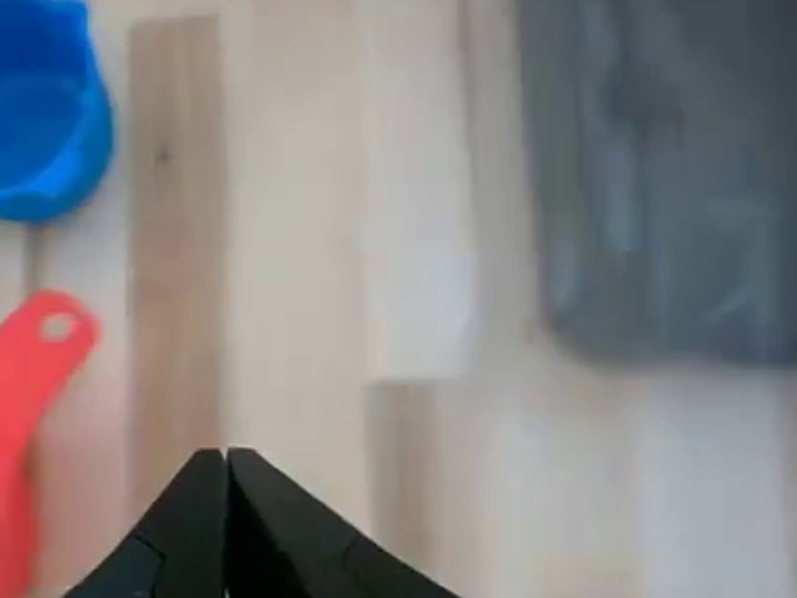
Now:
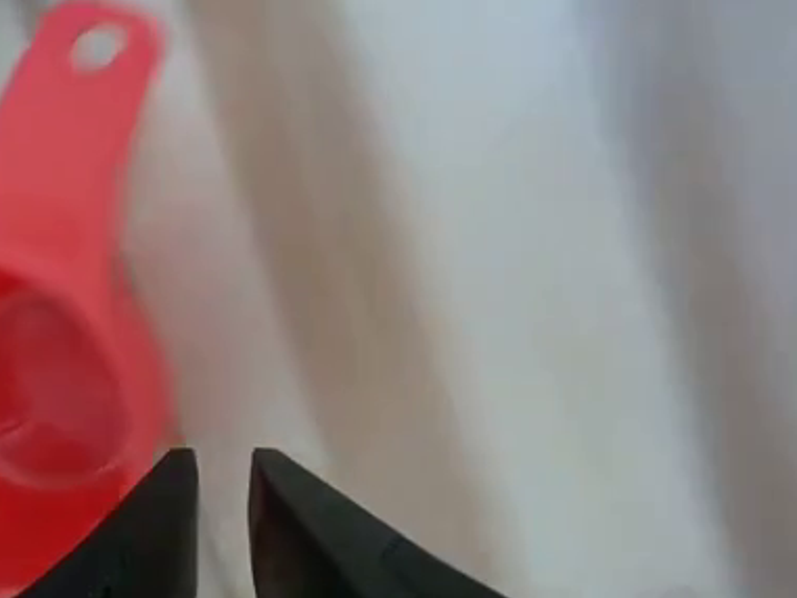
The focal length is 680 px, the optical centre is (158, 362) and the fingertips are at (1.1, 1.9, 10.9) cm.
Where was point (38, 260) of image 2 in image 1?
out of view
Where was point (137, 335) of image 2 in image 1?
[23, 509]
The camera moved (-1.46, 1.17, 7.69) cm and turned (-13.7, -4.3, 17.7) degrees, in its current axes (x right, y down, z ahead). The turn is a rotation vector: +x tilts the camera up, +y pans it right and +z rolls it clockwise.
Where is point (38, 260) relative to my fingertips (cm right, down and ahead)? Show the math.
Match in image 1: out of view, so can't triangulate
Depth ≈ 15.7 cm
Right of the camera = (x − centre x) × depth / focal length = (38 − 158) × 15.7 / 680 = -2.8 cm
Down from the camera = (y − centre y) × depth / focal length = (260 − 362) × 15.7 / 680 = -2.4 cm
From the fingertips = (right, down, depth) − fingertips = (-2.8, -2.4, 15.7) − (1.1, 1.9, 10.9) = (-3.9, -4.3, 4.8) cm
If I closed now, would that point be between the fingertips? no
